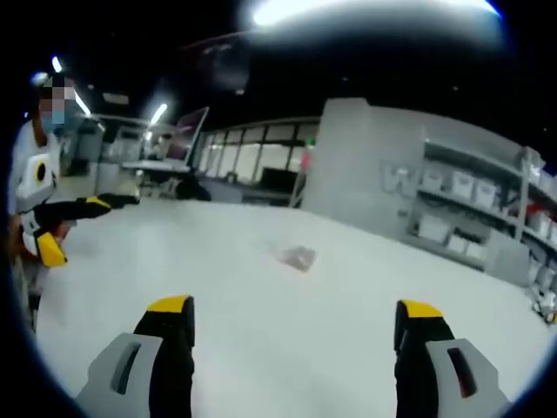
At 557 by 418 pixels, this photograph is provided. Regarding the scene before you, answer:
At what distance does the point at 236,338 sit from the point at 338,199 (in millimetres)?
2664

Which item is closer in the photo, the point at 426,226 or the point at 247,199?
the point at 426,226

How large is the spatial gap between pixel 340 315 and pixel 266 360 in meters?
0.128

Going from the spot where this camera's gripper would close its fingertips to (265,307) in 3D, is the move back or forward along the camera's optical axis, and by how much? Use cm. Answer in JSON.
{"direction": "forward", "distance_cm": 8.2}

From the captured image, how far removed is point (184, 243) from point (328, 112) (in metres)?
3.185

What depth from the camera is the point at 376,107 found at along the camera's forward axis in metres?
2.279

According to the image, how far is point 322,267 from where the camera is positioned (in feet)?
1.230

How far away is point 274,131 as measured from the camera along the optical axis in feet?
13.335

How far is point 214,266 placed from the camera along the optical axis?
278 millimetres

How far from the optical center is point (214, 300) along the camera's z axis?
19.5cm

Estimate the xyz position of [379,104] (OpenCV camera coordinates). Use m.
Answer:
(1.401, -1.723, 2.234)

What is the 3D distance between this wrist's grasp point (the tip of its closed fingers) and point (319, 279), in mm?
205

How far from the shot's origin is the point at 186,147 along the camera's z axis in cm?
58.9

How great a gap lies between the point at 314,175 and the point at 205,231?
8.735 feet

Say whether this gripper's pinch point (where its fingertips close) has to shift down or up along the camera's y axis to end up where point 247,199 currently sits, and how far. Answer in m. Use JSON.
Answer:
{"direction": "up", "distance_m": 0.256}

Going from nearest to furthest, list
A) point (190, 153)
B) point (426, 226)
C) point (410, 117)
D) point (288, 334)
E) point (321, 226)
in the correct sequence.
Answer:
point (288, 334), point (190, 153), point (321, 226), point (426, 226), point (410, 117)

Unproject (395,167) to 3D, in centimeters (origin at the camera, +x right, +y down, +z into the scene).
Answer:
(144.5, -64.9, 216.3)

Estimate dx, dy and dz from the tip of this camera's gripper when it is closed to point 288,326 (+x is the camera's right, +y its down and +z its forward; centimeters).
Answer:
(-1.2, 7.1, 5.7)

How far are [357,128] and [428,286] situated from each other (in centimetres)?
272.3

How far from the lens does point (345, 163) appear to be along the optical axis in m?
2.606

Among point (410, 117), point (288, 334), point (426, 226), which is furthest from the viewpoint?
point (410, 117)

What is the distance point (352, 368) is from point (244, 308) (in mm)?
140

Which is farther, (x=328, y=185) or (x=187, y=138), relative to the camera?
(x=328, y=185)

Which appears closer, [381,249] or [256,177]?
[381,249]

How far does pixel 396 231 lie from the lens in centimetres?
212.8

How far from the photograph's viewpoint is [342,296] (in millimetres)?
271

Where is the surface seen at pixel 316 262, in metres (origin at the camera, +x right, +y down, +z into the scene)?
(0.060, 0.106, 0.400)
